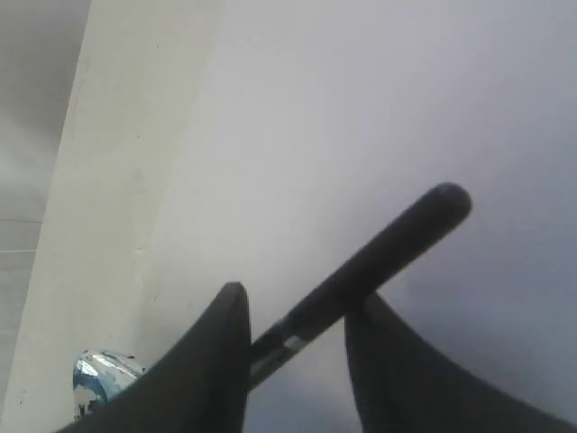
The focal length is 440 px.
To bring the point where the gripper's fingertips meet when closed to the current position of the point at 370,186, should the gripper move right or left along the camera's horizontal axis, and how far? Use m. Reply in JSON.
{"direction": "right", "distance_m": 0.025}

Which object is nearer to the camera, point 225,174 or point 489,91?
point 489,91

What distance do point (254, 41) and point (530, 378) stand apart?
16.6cm

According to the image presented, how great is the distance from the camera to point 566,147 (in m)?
0.101

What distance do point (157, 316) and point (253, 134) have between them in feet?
0.424

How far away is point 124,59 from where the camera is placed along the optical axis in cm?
33.4

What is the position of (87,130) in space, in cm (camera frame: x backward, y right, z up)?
(-39.7, -17.7, 5.9)

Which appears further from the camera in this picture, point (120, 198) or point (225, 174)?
point (120, 198)

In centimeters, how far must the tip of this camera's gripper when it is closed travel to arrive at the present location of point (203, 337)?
3.6

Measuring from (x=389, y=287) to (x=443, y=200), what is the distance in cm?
5.5

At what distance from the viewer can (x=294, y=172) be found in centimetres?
17.4

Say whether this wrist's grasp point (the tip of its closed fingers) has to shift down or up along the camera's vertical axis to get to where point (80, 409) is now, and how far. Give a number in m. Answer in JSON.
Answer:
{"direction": "down", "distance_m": 0.096}

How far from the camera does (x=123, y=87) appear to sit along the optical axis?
0.333 meters

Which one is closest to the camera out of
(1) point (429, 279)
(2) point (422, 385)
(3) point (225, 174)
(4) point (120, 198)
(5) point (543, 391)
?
(2) point (422, 385)

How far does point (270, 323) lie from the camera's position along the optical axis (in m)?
0.178

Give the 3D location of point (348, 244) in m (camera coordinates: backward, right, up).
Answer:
(-0.149, 0.020, -0.016)

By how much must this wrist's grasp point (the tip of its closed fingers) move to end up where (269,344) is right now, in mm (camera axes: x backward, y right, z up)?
(3, -6, -5)

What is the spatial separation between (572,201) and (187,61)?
0.686 feet

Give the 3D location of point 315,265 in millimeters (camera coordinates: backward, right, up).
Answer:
(-161, 10, -25)

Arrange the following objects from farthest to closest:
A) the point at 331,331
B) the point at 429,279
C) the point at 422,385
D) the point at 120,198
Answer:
the point at 120,198
the point at 331,331
the point at 429,279
the point at 422,385

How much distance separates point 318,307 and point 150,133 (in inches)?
8.51

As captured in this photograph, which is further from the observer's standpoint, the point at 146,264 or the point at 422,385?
the point at 146,264

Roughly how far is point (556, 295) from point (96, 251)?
33.0 centimetres

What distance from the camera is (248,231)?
0.195 meters

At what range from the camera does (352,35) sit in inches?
6.10

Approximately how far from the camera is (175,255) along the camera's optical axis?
247 mm

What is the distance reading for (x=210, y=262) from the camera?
21.8cm
